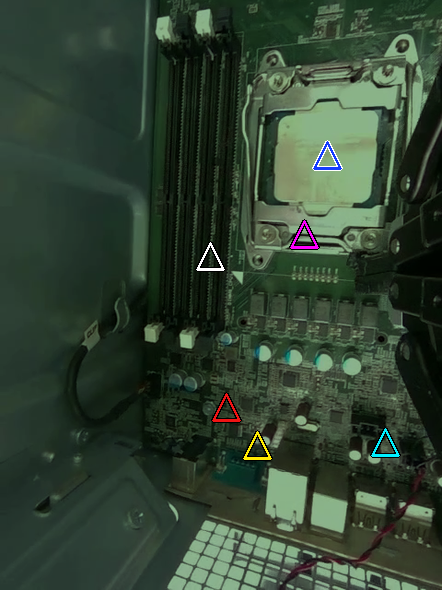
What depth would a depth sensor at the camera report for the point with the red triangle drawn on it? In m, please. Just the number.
0.197
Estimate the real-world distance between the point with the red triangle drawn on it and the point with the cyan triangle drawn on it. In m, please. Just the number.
0.080
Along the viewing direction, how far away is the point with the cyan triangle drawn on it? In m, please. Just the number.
0.171
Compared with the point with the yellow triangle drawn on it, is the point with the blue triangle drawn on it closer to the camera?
yes
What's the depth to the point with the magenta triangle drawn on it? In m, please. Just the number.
0.170
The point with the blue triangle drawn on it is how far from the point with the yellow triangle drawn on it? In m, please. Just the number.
0.148
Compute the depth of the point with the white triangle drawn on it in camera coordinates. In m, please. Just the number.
0.192
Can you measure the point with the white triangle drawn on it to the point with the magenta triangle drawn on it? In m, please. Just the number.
0.050
